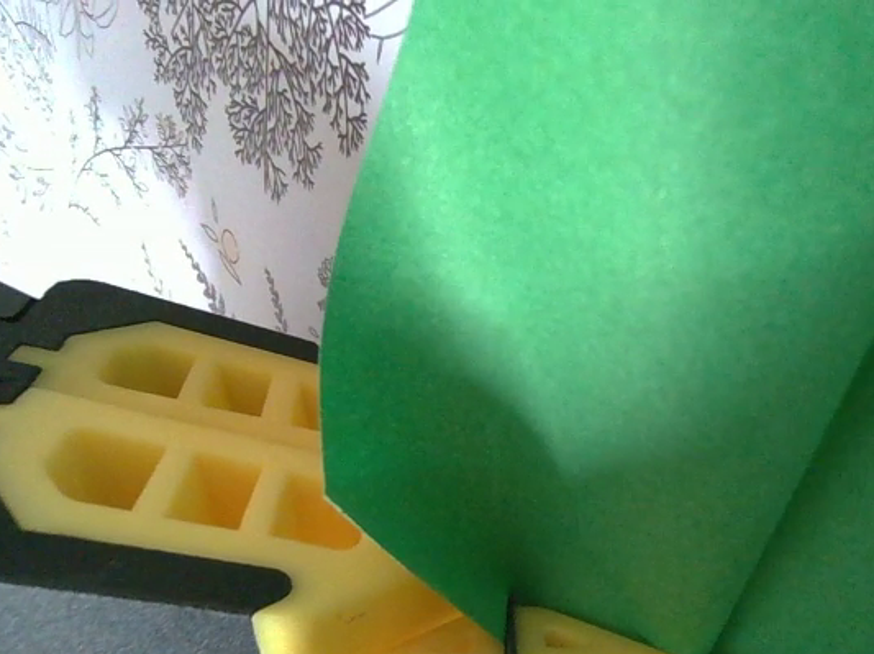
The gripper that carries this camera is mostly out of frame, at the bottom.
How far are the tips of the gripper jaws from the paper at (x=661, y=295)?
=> 5.9 cm
